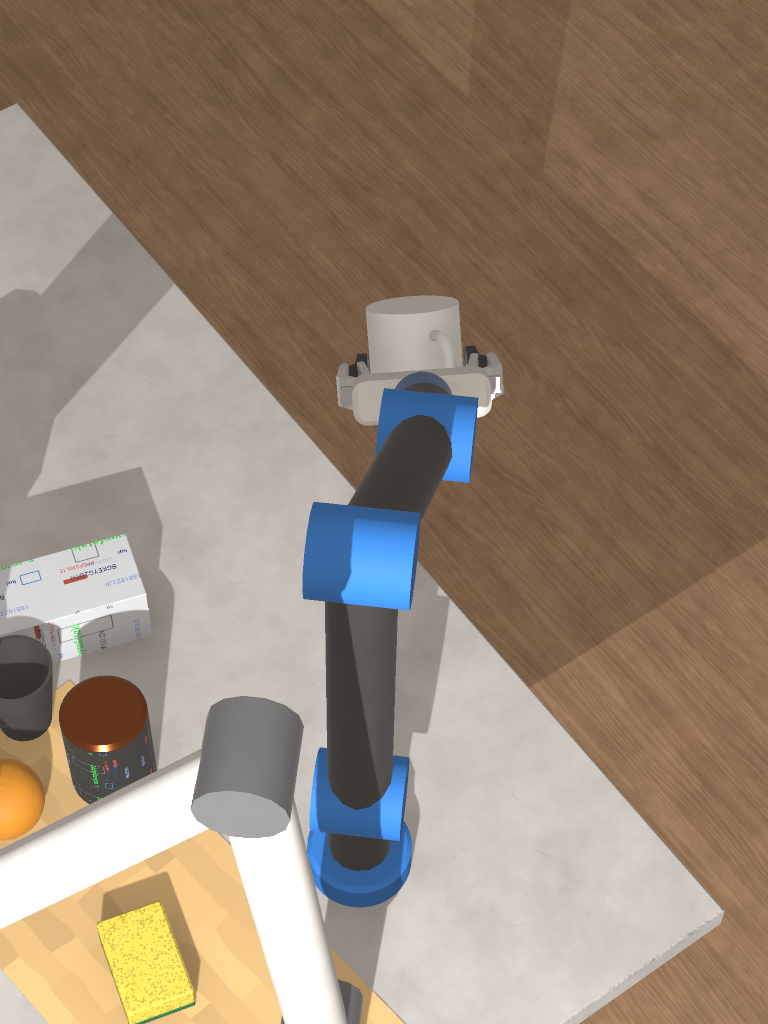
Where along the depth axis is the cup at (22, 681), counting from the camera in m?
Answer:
1.91
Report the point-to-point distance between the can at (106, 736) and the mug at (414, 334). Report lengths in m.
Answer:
0.45
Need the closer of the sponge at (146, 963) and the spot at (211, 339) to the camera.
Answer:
sponge at (146, 963)
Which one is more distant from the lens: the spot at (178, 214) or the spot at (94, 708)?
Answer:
spot at (178, 214)
